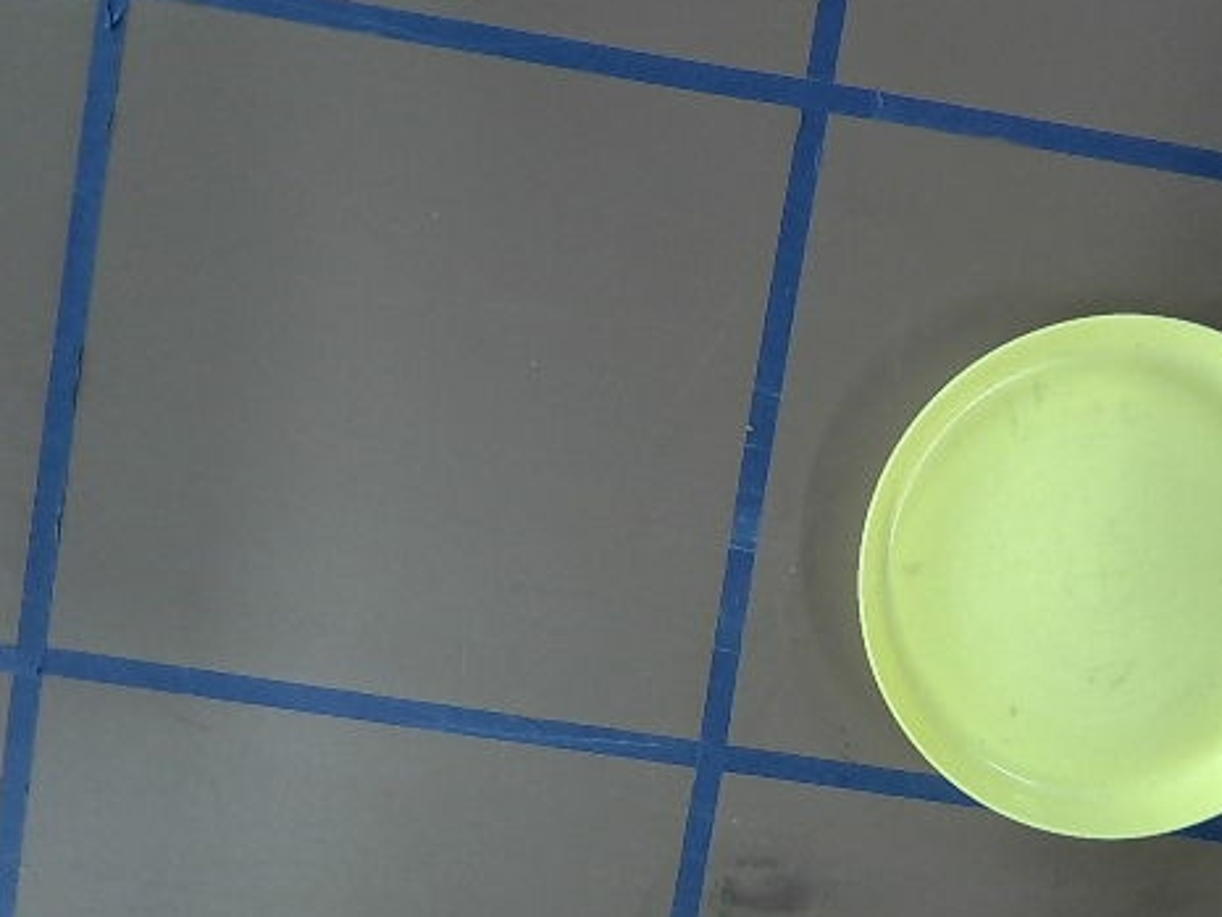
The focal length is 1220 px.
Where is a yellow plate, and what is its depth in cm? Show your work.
Location: (1115, 574)
Edge pixels: (1118, 316), (1118, 839)
Size in the image = 839 − 316 = 523 px
True size ≈ 18.6 cm
Depth = focal length × true size / size in the image = 1220 × 18.6 / 523 = 43.4 cm
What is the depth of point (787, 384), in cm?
43.1
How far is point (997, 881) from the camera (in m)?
0.45
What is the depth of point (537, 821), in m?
0.44
